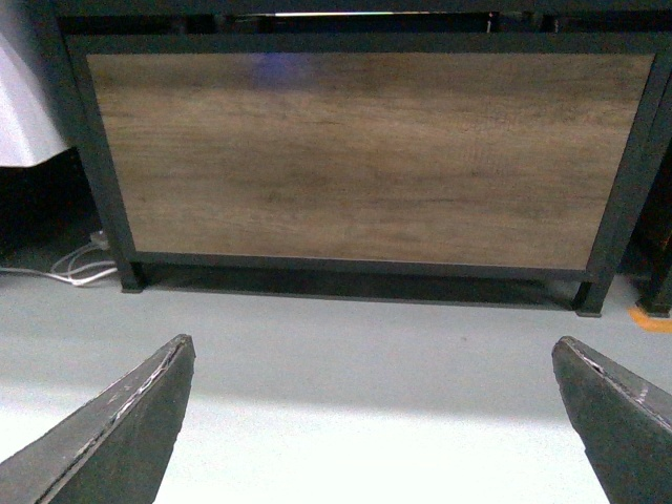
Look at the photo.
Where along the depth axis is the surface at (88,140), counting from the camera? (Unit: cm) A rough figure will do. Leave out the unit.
79

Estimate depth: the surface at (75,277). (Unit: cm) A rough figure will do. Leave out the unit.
105

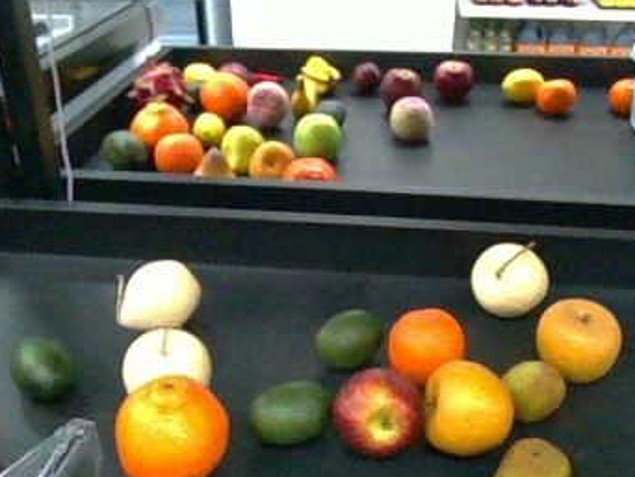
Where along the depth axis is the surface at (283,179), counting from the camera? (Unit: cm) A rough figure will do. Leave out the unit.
114

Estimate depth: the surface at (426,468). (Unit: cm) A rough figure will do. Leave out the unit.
66

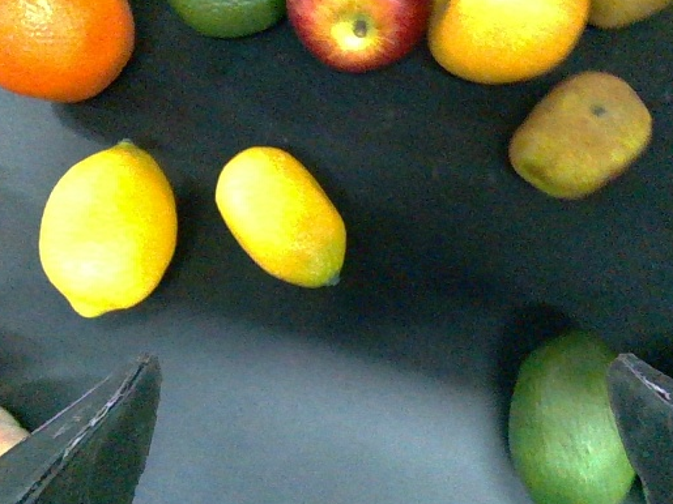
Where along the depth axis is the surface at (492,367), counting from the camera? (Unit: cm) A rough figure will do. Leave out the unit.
28

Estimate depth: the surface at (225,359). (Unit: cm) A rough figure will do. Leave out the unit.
29

